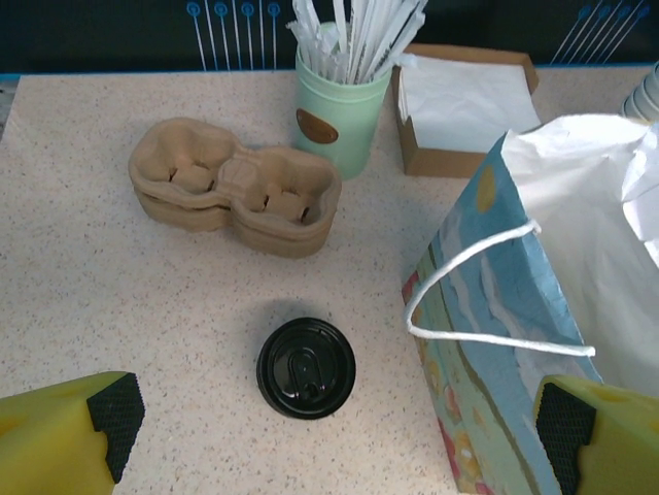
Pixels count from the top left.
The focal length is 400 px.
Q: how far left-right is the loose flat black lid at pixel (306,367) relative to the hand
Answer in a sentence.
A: Compared with the fingertips, the loose flat black lid at pixel (306,367) sits off to the side by 1.1 inches left.
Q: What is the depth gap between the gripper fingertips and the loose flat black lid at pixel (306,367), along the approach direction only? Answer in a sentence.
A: To be level with the loose flat black lid at pixel (306,367), the gripper must still advance 8.5 inches.
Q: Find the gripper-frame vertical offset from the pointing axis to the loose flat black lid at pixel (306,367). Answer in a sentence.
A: In the tool frame, the vertical correction needed to align with the loose flat black lid at pixel (306,367) is 7.8 inches down.
